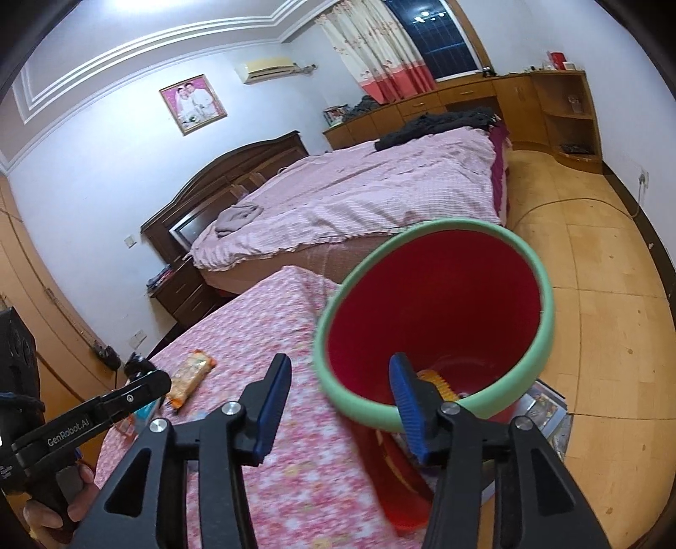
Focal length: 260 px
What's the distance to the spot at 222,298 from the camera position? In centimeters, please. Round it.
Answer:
195cm.
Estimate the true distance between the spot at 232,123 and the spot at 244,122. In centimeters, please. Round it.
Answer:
16cm.
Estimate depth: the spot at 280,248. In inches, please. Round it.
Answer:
38in.
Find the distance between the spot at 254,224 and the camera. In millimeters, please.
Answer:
1345mm.
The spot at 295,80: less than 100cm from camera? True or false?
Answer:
False.
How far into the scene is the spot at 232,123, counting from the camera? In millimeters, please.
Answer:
2162mm.
